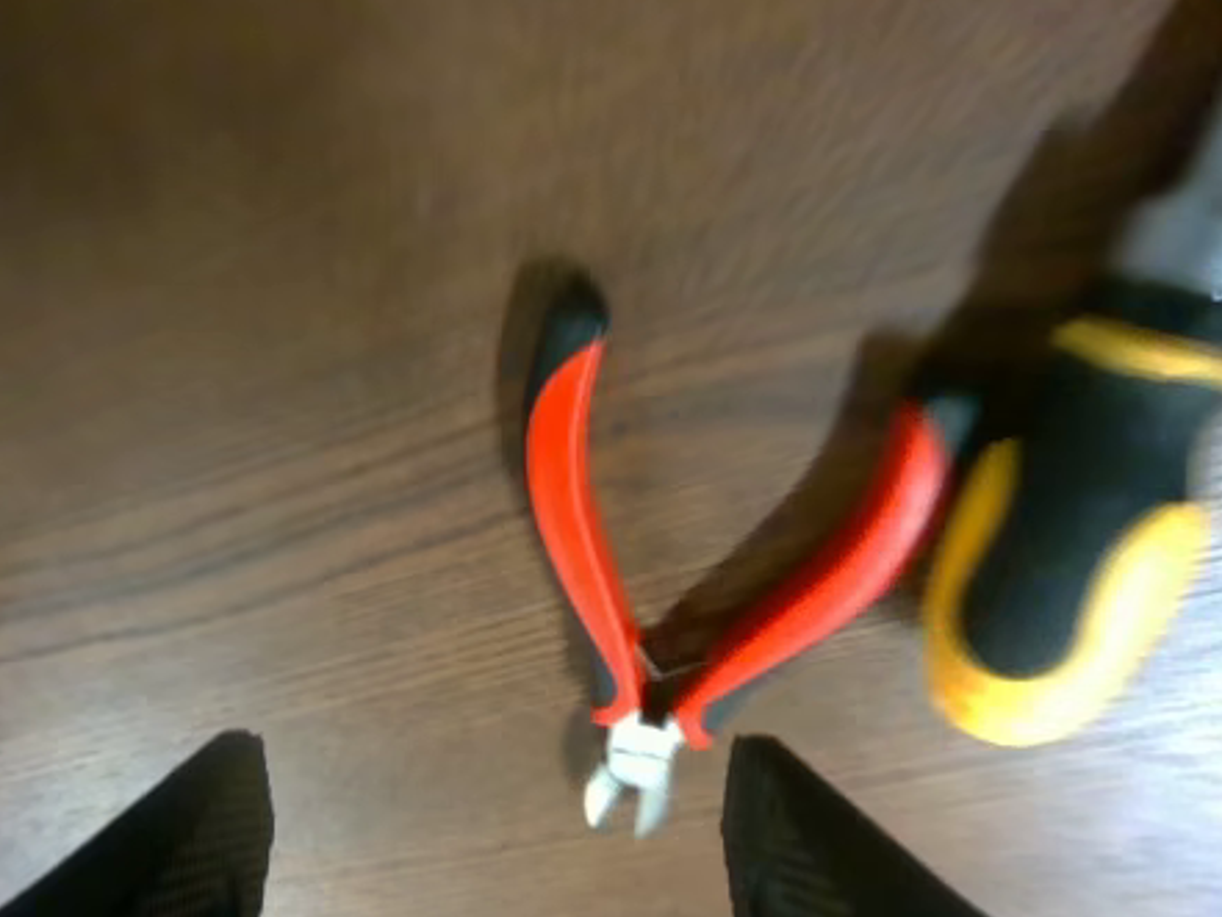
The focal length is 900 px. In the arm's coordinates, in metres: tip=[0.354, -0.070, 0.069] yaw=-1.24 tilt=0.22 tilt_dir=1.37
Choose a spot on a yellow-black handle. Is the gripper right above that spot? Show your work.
Yellow-black handle: at (1076, 530)
Spot straight below the gripper: (567, 526)
Error right in the picture ≈ 0.074 m
Error up in the picture ≈ 0.013 m
Picture right, in the arm's axes = (cos(yaw), sin(yaw)) = (cos(-1.24), sin(-1.24)) = (0.325, -0.946)
Picture up, in the arm's axes = (-sin(yaw), cos(yaw)) = (0.946, 0.325)
Move = error right × picture right + error up × picture up = 0.074 × (0.325, -0.946) + 0.013 × (0.946, 0.325) = (0.036, -0.066) m
Target = tip + move = (0.354, -0.070) + (0.036, -0.066) = (0.390, -0.136) m
Distance to move = √(0.036² + (-0.066)²) = 0.075 m
Lined up (within 0.02 m)? 0.075 ≥ 0.02, so no
